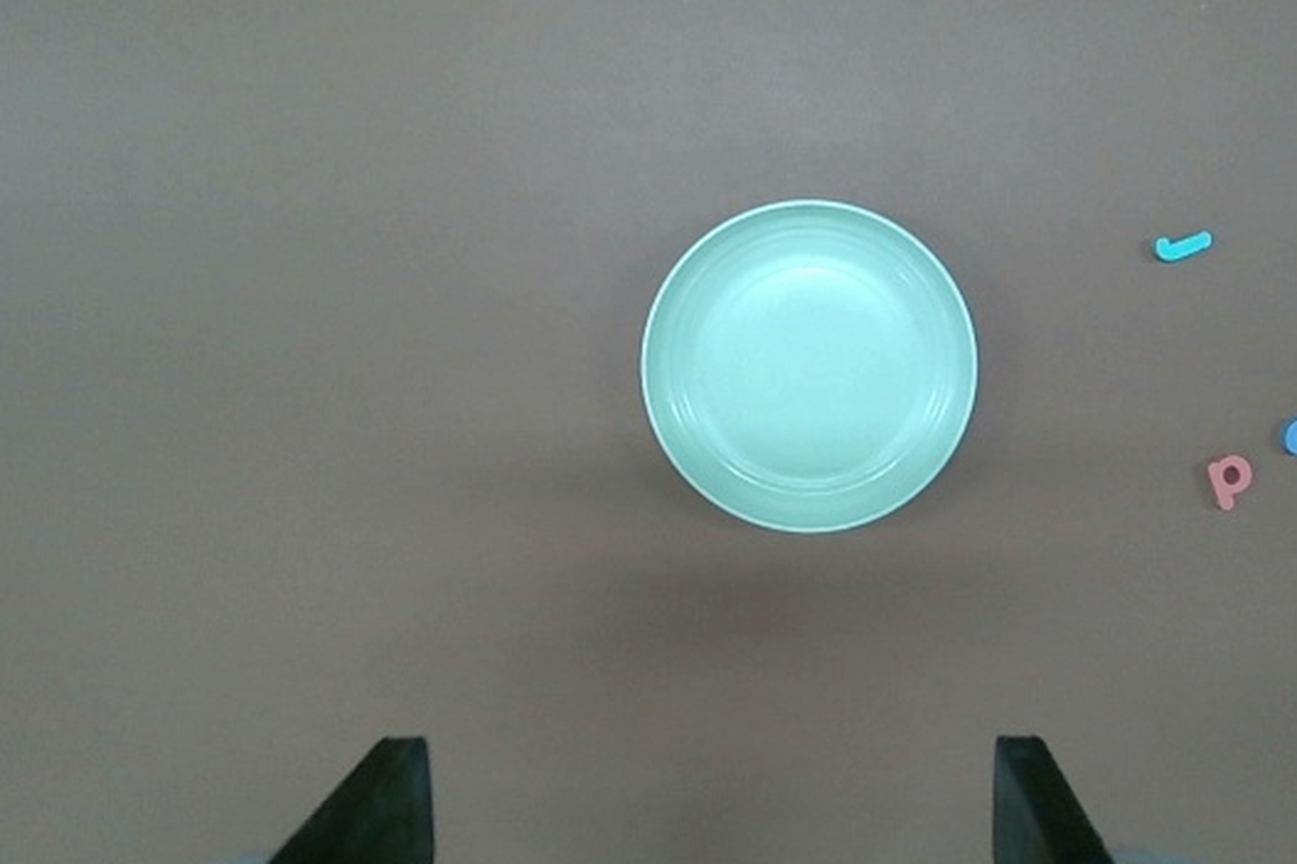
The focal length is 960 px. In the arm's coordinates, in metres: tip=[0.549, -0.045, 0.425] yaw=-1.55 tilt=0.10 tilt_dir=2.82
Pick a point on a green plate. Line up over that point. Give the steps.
Green plate: pixel (808, 343)
Spot straight below the gripper: (782, 372)
Error right in the image ≈ 0.016 m
Error up in the image ≈ 0.018 m
Image right, in the arm's axes = (cos(yaw), sin(yaw)) = (cos(-1.55), sin(-1.55)) = (0.021, -1.000)
Image up, in the arm's axes = (-sin(yaw), cos(yaw)) = (1.000, 0.021)
Move = error right · image right + error up · image up = 0.016 · (0.021, -1.000) + 0.018 · (1.000, 0.021) = (0.018, -0.016) m
Target = tip + move = (0.549, -0.045) + (0.018, -0.016) = (0.567, -0.061) m
Distance to move = √(0.018² + (-0.016)²) = 0.024 m
Already lined up (within 0.02 m)? 0.024 ≥ 0.02, so no
